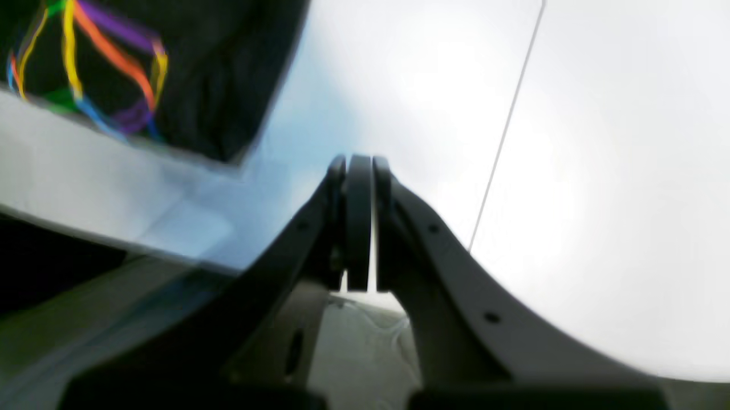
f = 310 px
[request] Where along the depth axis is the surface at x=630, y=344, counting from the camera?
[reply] About 7.7 in.
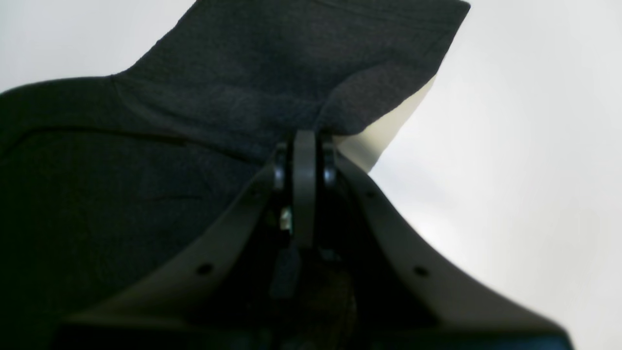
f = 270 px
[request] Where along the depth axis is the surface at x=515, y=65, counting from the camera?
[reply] About 7.0 in.
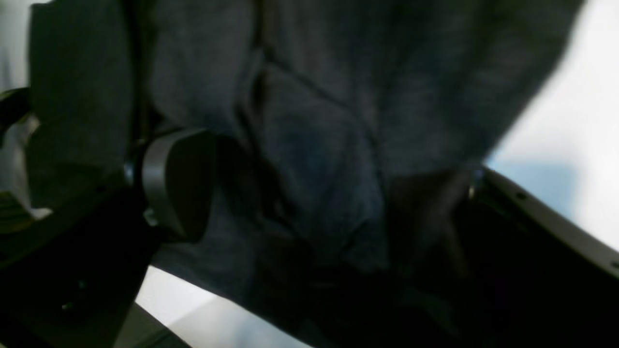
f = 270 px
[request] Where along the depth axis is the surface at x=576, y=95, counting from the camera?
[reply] About 3.5 in.
